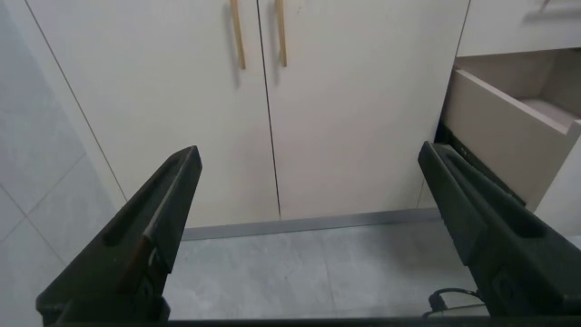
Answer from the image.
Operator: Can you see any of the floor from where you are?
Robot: Yes, grey floor is visible.
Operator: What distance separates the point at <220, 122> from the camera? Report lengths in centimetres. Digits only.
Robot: 67.4
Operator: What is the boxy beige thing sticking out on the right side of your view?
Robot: An open drawer
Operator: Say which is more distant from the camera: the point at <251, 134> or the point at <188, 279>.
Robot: point at <188, 279>
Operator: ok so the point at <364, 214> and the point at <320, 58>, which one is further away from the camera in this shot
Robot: point at <364, 214>
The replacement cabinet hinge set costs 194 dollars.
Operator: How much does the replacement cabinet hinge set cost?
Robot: The replacement cabinet hinge set costs 194 dollars.
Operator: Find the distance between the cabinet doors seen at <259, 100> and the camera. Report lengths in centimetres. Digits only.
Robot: 65.4
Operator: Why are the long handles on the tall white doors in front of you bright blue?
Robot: The handles on those doors aren't blue; they're a golden tan colour.
